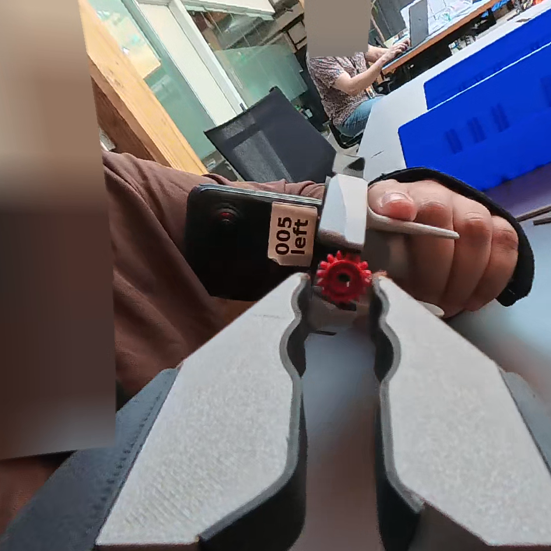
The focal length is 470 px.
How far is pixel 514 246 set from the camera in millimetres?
234

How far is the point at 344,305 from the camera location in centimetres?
15.2

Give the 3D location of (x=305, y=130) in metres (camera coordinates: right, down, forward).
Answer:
(0.158, -0.631, 2.161)

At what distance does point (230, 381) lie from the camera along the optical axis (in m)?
0.092

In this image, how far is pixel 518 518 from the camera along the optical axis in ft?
0.196

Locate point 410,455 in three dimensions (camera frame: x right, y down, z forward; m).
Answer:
(0.023, 0.030, 0.072)

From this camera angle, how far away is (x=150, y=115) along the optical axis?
1.206 meters

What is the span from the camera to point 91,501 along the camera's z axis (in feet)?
0.231

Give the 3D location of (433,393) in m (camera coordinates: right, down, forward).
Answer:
(0.031, 0.023, 0.084)

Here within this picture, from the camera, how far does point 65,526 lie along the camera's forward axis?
0.067 meters

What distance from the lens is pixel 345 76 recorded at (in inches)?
121.30

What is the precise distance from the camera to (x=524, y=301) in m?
0.290
